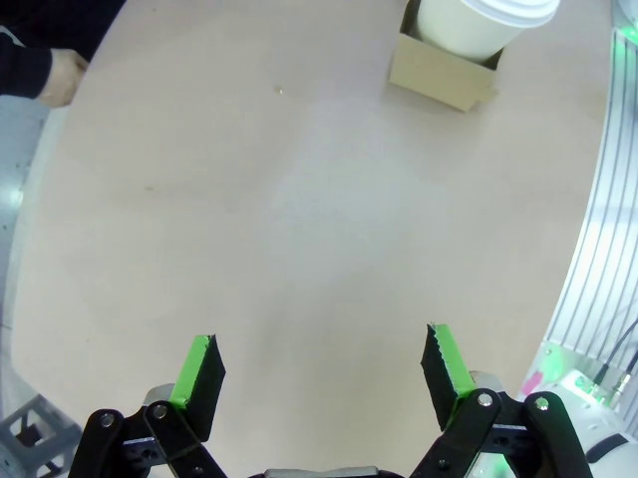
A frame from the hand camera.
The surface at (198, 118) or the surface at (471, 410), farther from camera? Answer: the surface at (198, 118)
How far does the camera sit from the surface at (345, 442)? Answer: 32.8 cm
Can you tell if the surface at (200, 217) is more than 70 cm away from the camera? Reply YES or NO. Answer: NO
